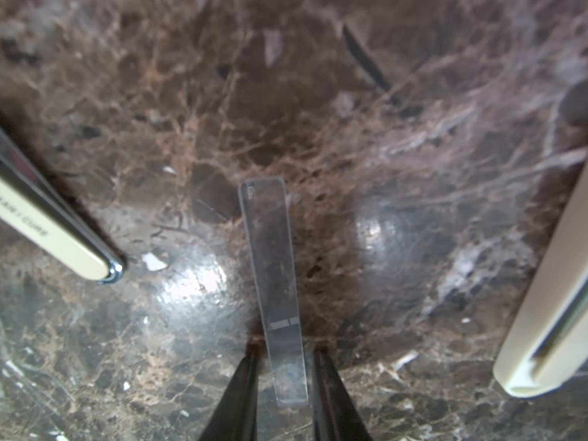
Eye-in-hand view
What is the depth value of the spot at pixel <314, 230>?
approx. 7.5 cm
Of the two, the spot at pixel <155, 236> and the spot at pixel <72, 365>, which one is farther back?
the spot at pixel <72, 365>
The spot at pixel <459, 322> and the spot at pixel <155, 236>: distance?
approx. 10.6 cm
